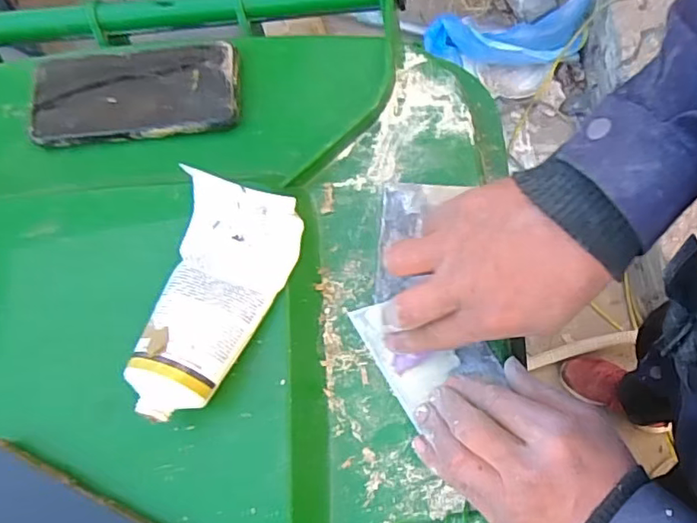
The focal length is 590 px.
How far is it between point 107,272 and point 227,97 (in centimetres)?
16.1

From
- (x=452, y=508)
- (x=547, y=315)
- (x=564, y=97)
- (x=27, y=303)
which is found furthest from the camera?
(x=564, y=97)

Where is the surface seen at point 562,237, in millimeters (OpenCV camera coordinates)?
(124, -14, 323)

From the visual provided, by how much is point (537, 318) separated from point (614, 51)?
51.79 inches

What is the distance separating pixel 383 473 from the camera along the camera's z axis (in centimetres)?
39.4

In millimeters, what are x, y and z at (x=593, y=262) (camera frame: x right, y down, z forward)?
(141, 0, 318)

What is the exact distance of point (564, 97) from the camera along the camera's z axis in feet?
5.331

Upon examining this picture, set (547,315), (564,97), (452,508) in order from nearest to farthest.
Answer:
1. (547,315)
2. (452,508)
3. (564,97)

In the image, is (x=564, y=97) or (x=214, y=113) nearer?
(x=214, y=113)

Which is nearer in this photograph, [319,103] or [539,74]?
[319,103]

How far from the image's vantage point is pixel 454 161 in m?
0.465

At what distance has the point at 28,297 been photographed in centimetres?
46.9

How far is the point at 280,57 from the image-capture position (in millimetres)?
531

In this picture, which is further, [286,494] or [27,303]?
[27,303]

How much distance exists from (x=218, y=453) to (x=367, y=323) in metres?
0.132

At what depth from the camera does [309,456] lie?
1.297 ft

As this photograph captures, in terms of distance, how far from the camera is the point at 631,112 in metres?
0.307

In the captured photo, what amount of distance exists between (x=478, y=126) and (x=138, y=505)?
0.385m

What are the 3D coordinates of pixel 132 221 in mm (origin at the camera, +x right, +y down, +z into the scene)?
(-148, -25, 480)

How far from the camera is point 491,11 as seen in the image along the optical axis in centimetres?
171.5

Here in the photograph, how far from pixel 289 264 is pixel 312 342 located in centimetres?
5.7

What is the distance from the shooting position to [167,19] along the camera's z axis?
23.90 inches

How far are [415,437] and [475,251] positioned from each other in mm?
139
